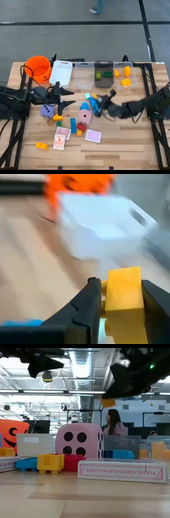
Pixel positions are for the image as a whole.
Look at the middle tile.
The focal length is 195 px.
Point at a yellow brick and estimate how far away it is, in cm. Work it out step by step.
Pixel: (124, 302)
Opposite edges: (105, 309), (144, 306)
Span in pixels = sqrt((144 - 105)**2 + (309 - 306)**2) = 39 px
Physical span ~ 1.8 cm
Depth = focal length * physical span / span in pixels = 195 * 1.8 / 39 = 9.0 cm
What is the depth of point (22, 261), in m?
0.345
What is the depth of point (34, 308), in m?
0.280
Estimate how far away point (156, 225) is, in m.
0.426
